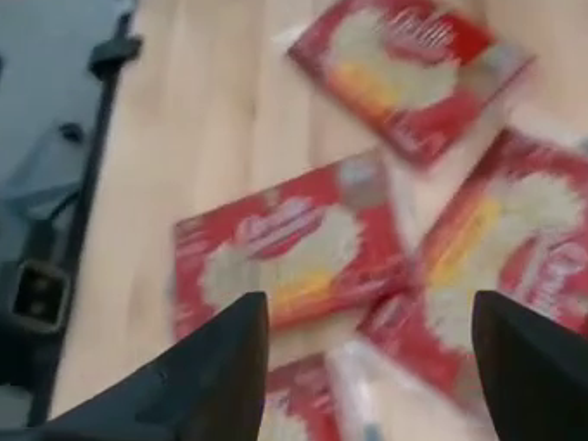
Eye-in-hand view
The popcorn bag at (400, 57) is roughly 102 mm across.
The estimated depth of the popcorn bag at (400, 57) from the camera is 403 mm.
